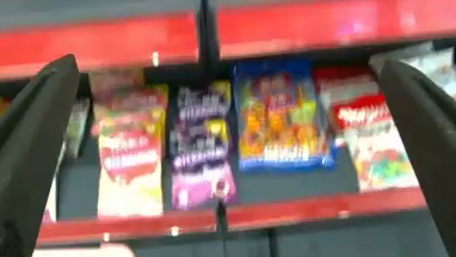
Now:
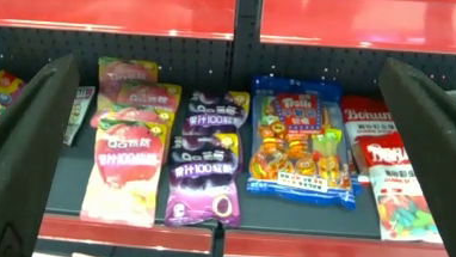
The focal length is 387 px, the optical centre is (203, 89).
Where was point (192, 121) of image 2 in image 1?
[182, 114]
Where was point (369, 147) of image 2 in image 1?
[341, 111]
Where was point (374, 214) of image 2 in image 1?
[351, 170]
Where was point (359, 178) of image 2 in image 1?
[336, 141]
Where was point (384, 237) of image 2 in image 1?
[363, 187]
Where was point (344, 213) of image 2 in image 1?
[325, 174]
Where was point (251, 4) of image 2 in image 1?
[208, 23]
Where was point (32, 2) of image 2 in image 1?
[32, 53]
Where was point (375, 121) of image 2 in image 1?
[345, 86]
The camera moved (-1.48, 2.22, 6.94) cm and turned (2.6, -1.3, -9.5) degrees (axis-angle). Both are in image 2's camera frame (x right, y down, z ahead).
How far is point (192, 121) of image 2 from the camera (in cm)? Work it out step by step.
In image 1: (182, 114)
Lens distortion: small
Corrected for the turn = (182, 114) rotated by (-2.6, 1.3, 9.5) degrees = (185, 128)
Parallax in x = 185 − 192 = -7 px, too small to triangulate
Depth ≈ 68.1 cm
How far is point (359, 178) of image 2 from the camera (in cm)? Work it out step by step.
In image 1: (336, 141)
Lens distortion: small
Corrected for the turn = (336, 141) rotated by (-2.6, 1.3, 9.5) degrees = (335, 182)
Parallax in x = 335 − 359 = -24 px
Pixels from centre = 335 − 203 = 132 px
Depth = (focal length × move right − pixels from centre × move ahead) / parallax = (387 × (-1.48) − 132 × 6.94) / (-24) = (-572.76 − 916.08) / (-24) = -1488.84 / (-24) = 62.0 cm
